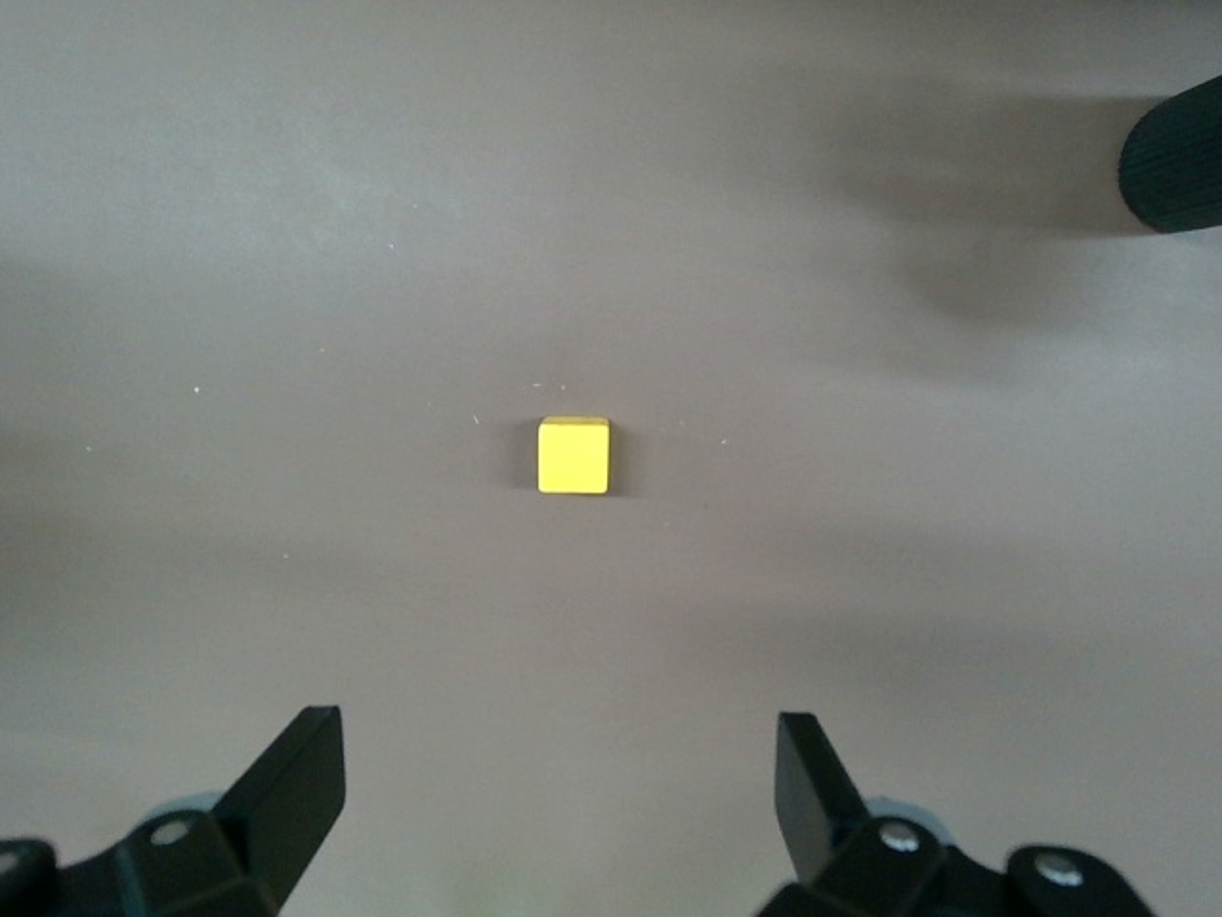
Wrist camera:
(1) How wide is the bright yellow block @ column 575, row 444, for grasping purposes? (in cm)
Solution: Probably around 4.9 centimeters.
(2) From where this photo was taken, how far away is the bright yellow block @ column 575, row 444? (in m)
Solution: 0.528 meters or so.
